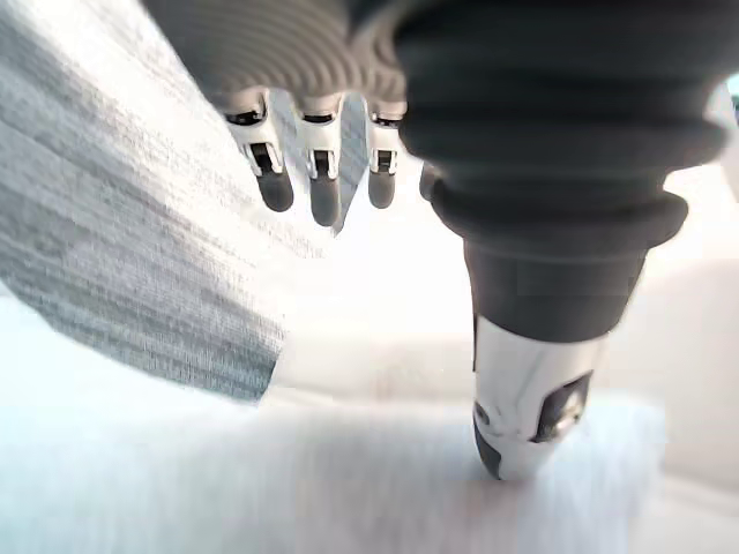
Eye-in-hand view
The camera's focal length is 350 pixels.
(1) Tell me the distance between the camera and pixel (464, 161). [cm] Answer in JSON.
Solution: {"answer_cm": 5.4}
(2) Which would the camera see as farther away: pixel (491, 418) or pixel (143, 420)? Answer in JSON.
Solution: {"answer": "pixel (143, 420)"}
(3) Quick one: depth of pixel (580, 397)? [cm] Answer in JSON.
Solution: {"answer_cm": 7.4}
(4) What is the distance between the camera and pixel (86, 476)? [cm] Answer in JSON.
Solution: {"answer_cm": 9.3}
(5) Can you see whether pixel (199, 444) or pixel (71, 531) is farther from the camera? Answer in JSON.
Solution: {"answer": "pixel (199, 444)"}
(6) Pixel (580, 397) to pixel (199, 444), how far? [cm] Answer in JSON.
Solution: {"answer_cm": 10.2}
(7) Quick check: how far is pixel (491, 418) from pixel (86, 476)? [cm] Answer in JSON.
Solution: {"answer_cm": 10.8}
